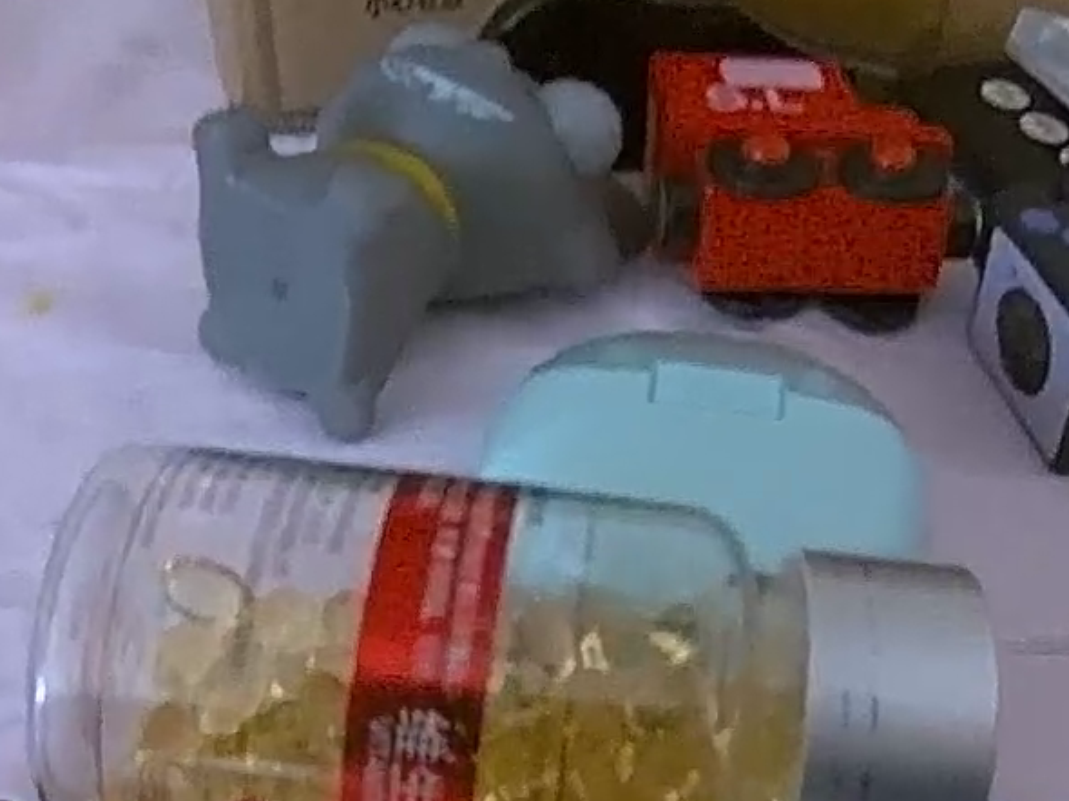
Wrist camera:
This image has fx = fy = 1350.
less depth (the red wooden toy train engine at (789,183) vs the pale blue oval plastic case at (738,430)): the pale blue oval plastic case
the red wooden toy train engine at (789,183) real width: 5.0 centimeters
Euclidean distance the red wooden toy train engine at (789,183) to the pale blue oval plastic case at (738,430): 5.3 centimeters
